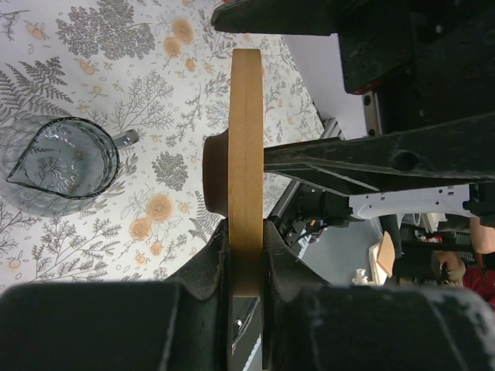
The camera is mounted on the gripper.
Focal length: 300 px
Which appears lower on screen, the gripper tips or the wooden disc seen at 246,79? The gripper tips.
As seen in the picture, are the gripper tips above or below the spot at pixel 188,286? Above.
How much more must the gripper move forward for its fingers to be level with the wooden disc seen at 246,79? 1.9 cm.
